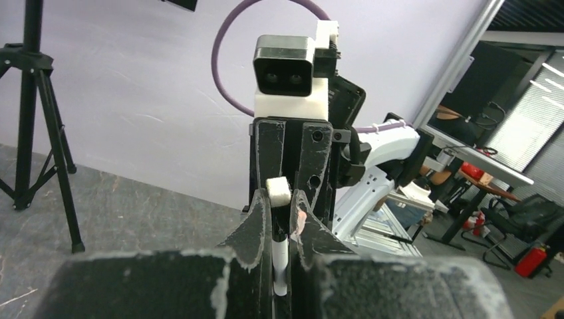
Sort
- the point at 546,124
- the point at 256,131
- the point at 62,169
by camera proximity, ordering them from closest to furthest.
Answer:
the point at 256,131, the point at 62,169, the point at 546,124

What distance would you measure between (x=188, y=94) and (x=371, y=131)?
1.541ft

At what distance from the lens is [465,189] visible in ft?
12.688

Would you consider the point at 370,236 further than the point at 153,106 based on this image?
Yes

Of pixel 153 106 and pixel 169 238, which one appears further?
pixel 153 106

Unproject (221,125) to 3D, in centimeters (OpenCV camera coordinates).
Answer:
(-16.7, -8.9, 74.1)

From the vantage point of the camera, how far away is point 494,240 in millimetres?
3716

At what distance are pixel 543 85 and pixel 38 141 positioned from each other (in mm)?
5124

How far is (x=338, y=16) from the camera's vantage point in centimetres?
66.2

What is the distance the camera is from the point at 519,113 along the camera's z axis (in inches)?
153.44

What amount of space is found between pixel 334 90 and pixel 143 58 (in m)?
0.555

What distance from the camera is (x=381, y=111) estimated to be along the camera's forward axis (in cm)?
77.7

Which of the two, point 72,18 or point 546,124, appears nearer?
point 72,18

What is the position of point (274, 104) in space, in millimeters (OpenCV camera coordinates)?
(-10, -44, 228)

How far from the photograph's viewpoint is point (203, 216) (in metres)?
0.723

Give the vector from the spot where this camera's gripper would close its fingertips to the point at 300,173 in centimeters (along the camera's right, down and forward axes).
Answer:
(1.2, -0.9, 5.5)

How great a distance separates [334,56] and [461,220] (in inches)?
147.53

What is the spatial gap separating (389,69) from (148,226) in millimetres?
682

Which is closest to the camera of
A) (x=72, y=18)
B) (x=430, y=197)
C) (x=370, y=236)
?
(x=72, y=18)

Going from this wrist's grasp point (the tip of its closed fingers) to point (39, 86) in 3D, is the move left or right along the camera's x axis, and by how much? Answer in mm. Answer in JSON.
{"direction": "left", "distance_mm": 366}

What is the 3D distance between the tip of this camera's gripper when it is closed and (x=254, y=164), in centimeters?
7.4

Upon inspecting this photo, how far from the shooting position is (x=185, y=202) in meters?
0.745

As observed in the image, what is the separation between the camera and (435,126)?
3.090 ft

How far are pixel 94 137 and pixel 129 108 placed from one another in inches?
4.75

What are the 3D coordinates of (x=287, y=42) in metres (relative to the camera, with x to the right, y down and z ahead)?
(0.001, -0.082, 0.200)

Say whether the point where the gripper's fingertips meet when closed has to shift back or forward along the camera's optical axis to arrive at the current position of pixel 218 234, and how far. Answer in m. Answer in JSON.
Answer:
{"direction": "back", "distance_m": 0.061}

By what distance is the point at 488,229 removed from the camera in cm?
378.5
